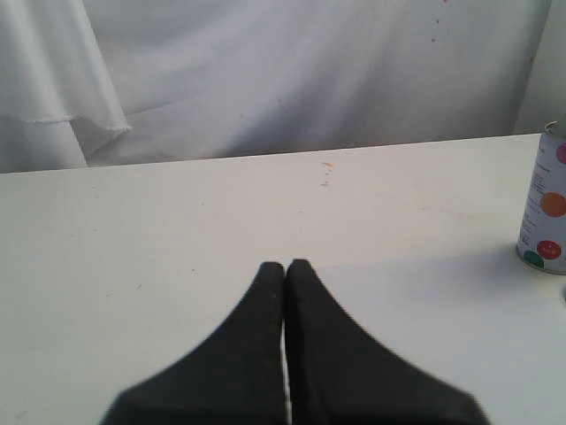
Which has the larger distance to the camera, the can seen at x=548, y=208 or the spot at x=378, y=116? Of the pair the can seen at x=548, y=208 and the spot at x=378, y=116, the one farther out is the spot at x=378, y=116.
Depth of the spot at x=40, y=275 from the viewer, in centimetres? The range from the camera to the spot at x=40, y=275 is 46.6 cm.
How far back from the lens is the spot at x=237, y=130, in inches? Relative to the camera, the spot at x=237, y=130 sits at a depth of 32.7 in.
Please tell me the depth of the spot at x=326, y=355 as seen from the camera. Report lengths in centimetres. Seen from the camera, the spot at x=326, y=355 lies at a depth of 7.0 cm.
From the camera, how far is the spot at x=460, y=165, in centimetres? Measured from the camera, the spot at x=460, y=165 is 64.6 cm away.
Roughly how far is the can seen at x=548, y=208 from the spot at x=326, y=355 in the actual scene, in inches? As the crow flies, the can seen at x=548, y=208 to the spot at x=326, y=355 is 15.8 in.
